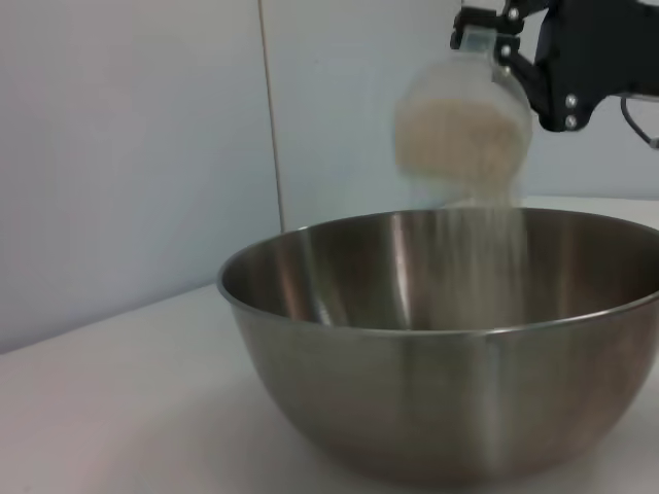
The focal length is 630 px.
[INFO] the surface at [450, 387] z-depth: 219 mm
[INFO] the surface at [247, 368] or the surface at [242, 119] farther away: the surface at [242, 119]
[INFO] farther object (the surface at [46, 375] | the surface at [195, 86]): the surface at [195, 86]
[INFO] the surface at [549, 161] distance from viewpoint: 904 mm
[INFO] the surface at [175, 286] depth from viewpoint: 609 mm
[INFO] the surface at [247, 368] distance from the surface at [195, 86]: 306 mm
